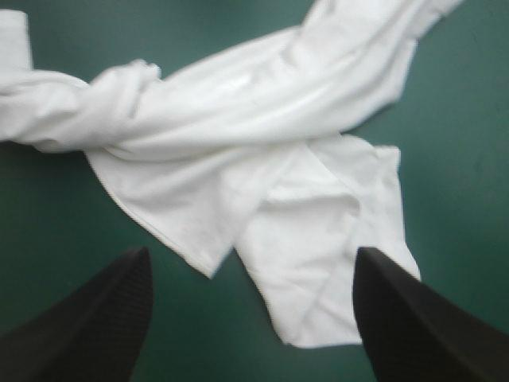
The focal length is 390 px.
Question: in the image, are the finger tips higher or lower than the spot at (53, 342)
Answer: In the image, the finger tips appear higher than the spot at (53, 342).

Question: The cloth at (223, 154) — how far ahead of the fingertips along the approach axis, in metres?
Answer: 0.234 metres forward.

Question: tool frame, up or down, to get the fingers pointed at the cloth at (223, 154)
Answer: Move the gripper down.

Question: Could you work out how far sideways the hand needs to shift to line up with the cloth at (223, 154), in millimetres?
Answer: For the cloth at (223, 154): 24 millimetres left.

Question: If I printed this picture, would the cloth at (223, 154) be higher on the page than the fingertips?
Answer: Yes.

